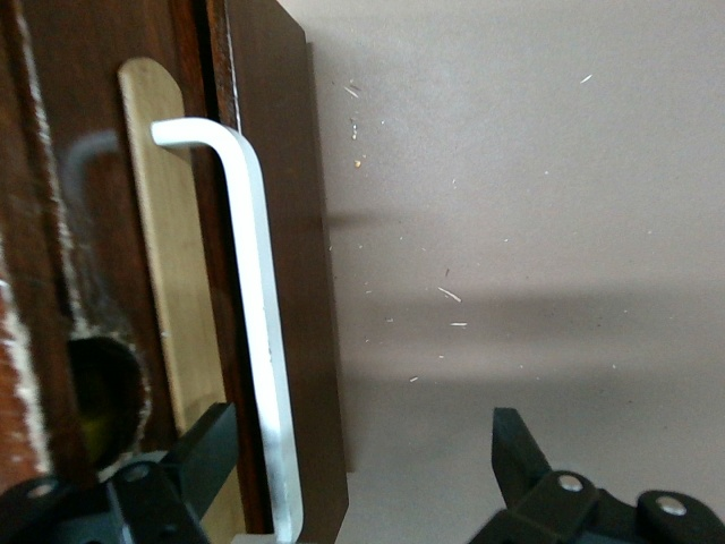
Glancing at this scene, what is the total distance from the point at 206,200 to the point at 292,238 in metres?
0.071

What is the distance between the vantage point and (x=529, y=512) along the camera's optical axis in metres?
0.091

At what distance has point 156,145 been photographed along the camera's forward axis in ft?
0.460

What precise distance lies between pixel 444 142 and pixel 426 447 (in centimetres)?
21.0

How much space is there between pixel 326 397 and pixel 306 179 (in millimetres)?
136

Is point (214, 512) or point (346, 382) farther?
point (346, 382)

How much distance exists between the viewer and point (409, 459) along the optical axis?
1.041 ft

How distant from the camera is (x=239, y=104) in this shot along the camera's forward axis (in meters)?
0.174

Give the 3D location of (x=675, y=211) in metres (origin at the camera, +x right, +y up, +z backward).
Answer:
(0.182, 0.039, -0.255)

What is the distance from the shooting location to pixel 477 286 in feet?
0.942

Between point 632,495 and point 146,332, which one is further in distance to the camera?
point 632,495

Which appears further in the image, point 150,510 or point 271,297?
point 271,297

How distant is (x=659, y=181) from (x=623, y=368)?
0.116 metres

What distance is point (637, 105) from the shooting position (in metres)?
0.251

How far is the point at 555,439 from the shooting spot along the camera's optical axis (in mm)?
293

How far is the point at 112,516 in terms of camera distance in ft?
0.333

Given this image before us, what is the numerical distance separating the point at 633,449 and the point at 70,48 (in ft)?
1.143

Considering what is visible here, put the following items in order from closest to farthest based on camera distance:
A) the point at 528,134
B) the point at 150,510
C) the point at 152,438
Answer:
the point at 150,510, the point at 152,438, the point at 528,134

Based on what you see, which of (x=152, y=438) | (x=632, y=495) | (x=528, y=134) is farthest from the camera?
(x=632, y=495)

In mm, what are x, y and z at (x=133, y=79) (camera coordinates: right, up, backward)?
(-71, 60, -132)

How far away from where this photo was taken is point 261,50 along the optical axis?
20.0cm

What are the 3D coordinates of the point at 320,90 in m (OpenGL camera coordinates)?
(-0.030, 0.123, -0.288)

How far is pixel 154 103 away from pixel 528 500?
0.155 meters
